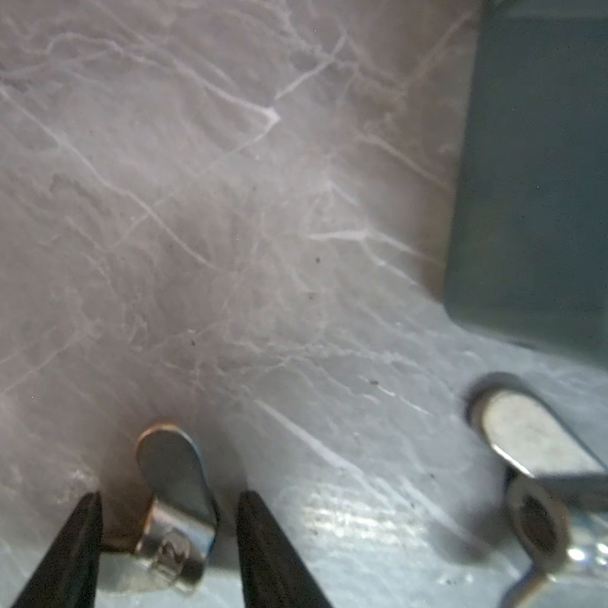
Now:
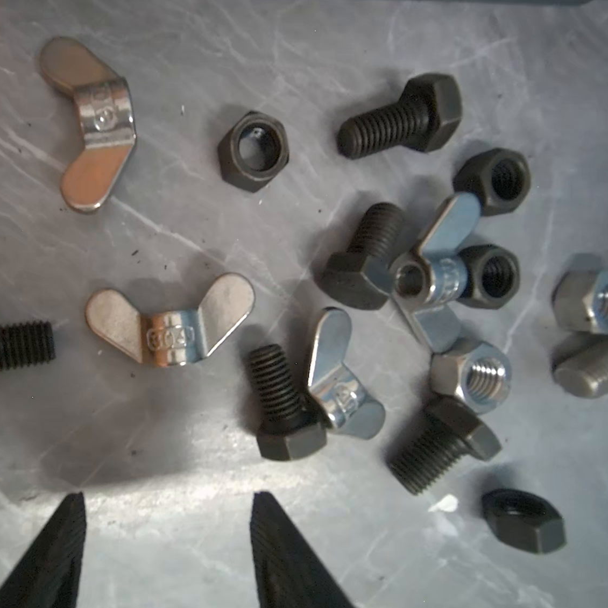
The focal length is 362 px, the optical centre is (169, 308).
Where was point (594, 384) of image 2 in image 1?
out of view
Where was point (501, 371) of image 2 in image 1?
out of view
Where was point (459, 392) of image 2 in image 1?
out of view
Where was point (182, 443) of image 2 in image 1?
out of view
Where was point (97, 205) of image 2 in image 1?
out of view
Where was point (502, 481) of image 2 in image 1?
out of view
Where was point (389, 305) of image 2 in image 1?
out of view
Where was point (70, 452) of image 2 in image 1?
out of view
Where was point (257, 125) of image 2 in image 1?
out of view
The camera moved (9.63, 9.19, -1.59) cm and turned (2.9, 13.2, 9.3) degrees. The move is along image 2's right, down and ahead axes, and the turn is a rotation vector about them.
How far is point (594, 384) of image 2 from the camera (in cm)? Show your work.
Match in image 1: out of view, so can't triangulate
Depth by eye ~ 14.1 cm
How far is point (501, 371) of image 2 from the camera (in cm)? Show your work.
Match in image 1: out of view, so can't triangulate
Depth by eye ~ 13.7 cm
